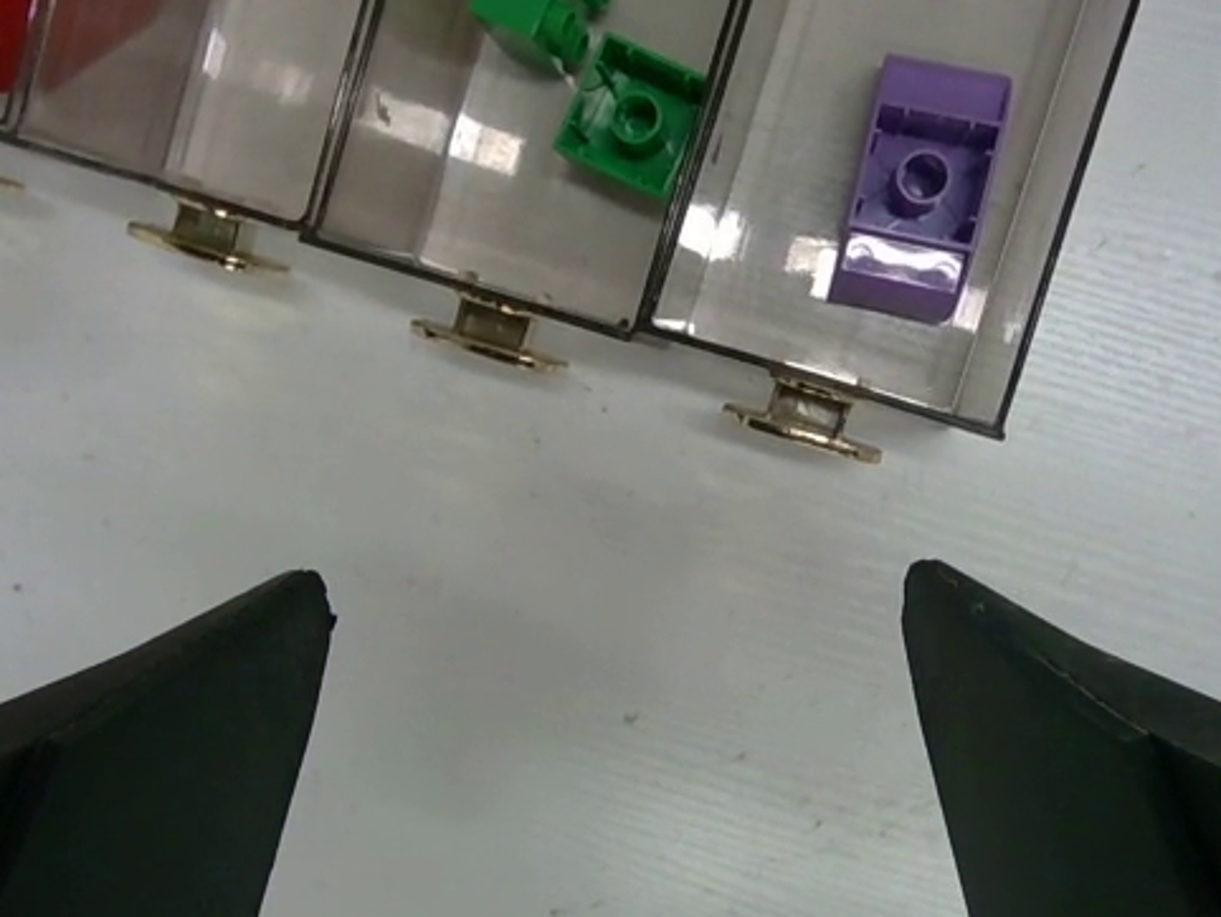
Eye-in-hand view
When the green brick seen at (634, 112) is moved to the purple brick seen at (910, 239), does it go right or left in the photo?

Right.

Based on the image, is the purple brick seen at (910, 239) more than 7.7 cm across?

No.

